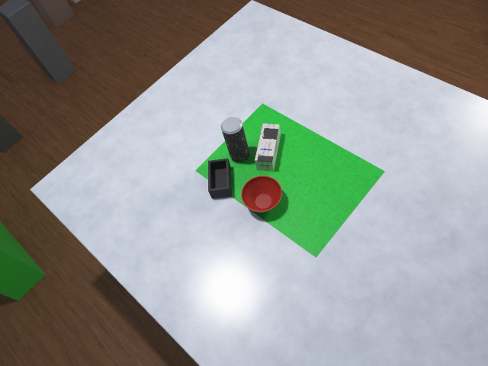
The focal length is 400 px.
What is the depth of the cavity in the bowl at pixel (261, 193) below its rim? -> 1.6 inches
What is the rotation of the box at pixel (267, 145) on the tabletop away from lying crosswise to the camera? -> 78 degrees
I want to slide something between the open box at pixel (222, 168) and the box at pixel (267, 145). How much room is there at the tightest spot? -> 2.7 inches
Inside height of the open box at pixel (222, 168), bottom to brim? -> 1.4 inches
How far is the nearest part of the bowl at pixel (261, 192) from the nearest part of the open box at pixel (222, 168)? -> 1.3 inches
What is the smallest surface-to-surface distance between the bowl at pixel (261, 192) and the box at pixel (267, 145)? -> 1.6 inches
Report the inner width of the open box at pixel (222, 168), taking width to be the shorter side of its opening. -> 1.6 inches
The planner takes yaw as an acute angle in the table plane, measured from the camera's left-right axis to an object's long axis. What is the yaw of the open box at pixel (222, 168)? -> 87 degrees
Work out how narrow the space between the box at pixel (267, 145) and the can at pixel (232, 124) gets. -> 1.1 inches
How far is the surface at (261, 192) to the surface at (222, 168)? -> 5.2 inches
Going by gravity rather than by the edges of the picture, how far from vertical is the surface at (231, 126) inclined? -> 90 degrees
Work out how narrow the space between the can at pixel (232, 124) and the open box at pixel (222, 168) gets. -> 0.6 inches
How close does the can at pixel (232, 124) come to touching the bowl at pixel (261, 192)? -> 3.2 inches
